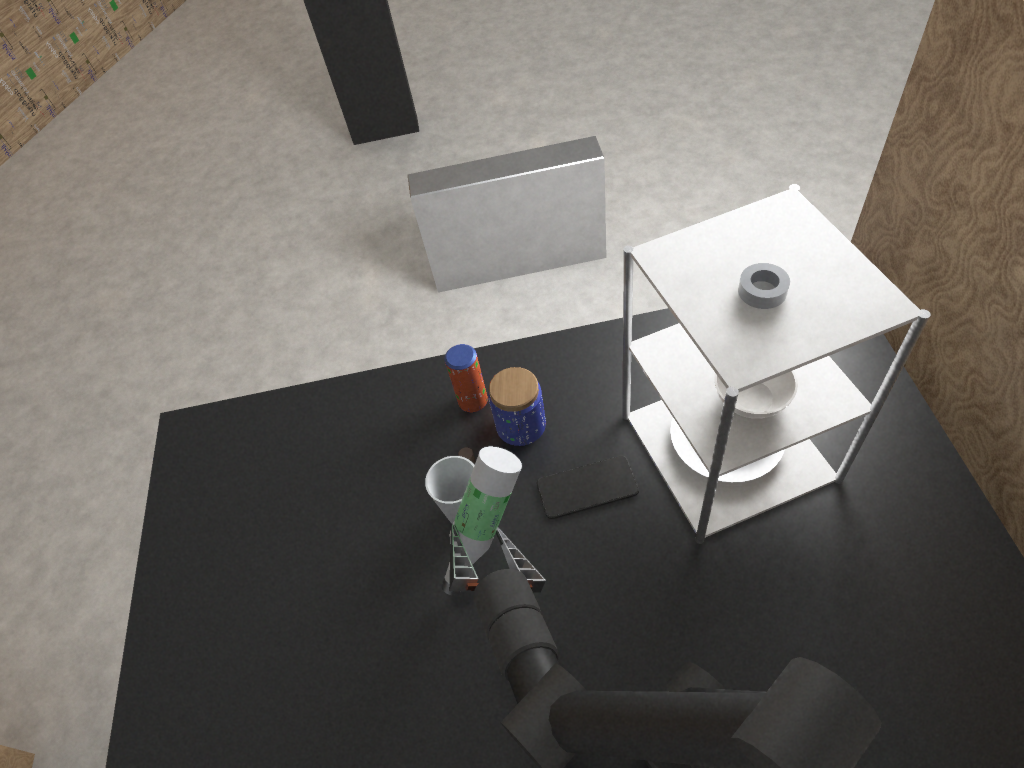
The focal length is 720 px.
How long is the jar at column 517, row 406 in reality?
132 mm

Seen from the camera, which is farther off, the roll of tape at column 760, row 295 or the bottle at column 484, row 503?
The bottle

The jar at column 517, row 406 width?
81 mm

The roll of tape at column 760, row 295 width?
55 mm

Guess how far the cup at column 449, row 483 is from the lens.
1138 mm

